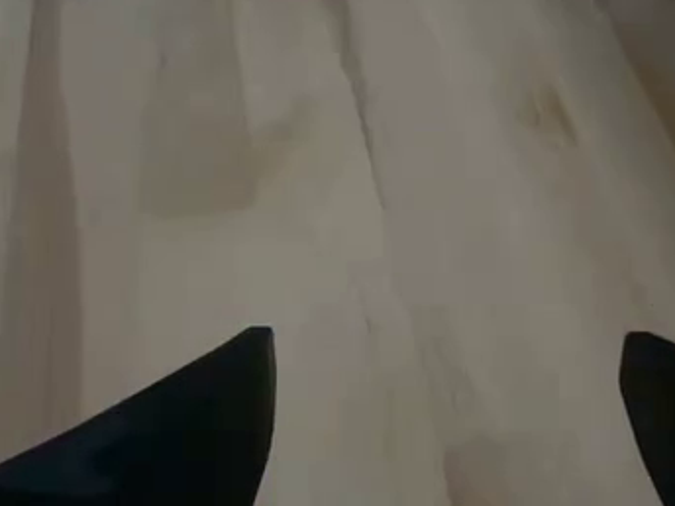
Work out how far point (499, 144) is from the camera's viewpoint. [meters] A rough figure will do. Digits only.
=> 0.27
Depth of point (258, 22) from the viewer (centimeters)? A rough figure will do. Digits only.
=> 31
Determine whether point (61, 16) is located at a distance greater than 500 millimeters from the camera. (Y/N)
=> N
